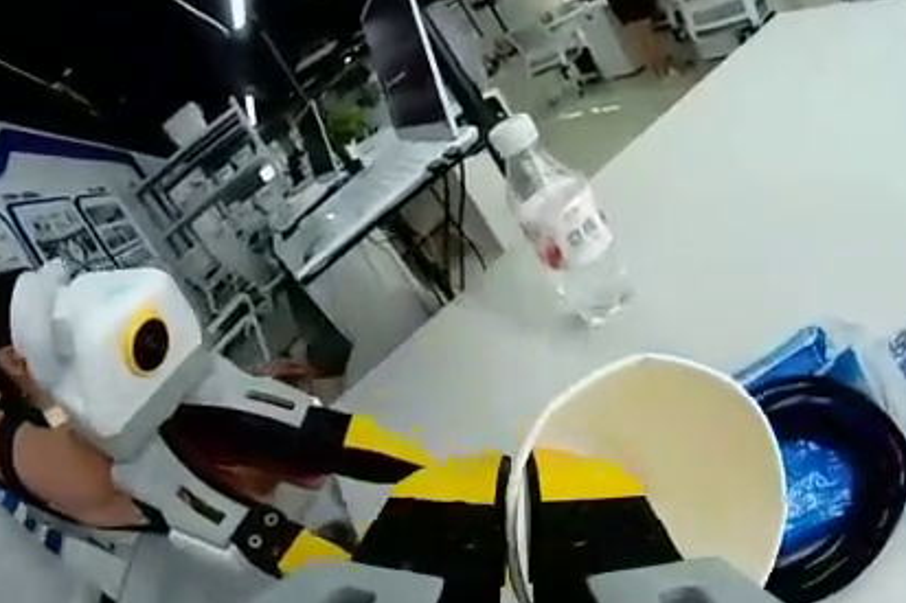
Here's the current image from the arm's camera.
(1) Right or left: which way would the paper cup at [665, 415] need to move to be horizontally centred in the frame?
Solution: left
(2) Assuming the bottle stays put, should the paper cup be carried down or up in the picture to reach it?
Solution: up
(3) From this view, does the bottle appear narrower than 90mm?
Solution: yes
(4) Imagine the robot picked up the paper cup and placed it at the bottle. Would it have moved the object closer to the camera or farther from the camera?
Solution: farther
